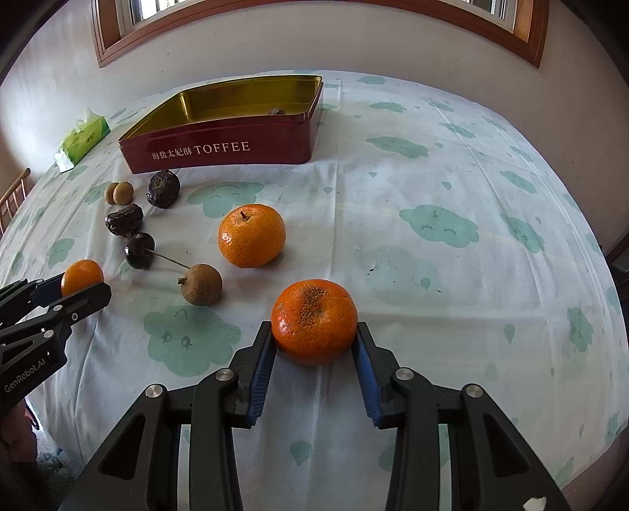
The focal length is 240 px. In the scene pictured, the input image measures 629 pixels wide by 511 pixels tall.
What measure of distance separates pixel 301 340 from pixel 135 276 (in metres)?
0.143

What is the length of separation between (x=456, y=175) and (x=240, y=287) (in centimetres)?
23.8

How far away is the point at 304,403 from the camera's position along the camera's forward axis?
109mm

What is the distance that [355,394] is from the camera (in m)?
0.112

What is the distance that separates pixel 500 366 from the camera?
0.113 m

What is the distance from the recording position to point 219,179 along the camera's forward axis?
0.204 metres

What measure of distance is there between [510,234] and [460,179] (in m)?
0.080

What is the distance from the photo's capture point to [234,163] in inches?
8.56

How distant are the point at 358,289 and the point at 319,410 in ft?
0.243

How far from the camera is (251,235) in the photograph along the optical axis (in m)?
0.131

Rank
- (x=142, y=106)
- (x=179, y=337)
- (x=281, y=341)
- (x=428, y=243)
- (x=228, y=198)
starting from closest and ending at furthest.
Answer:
(x=281, y=341)
(x=179, y=337)
(x=428, y=243)
(x=228, y=198)
(x=142, y=106)

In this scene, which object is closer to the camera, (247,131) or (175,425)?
(175,425)

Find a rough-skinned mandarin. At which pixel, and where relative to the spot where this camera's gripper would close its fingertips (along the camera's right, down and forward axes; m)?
(315,318), offset (0.000, -0.015, -0.028)

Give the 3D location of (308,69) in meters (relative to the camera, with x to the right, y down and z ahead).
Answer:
(-0.014, -0.563, 0.520)

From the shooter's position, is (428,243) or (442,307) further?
(428,243)

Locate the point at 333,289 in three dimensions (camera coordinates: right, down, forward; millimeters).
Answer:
(9, 10, 110)

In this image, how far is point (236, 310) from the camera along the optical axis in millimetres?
137

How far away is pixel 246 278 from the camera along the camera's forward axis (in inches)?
5.86
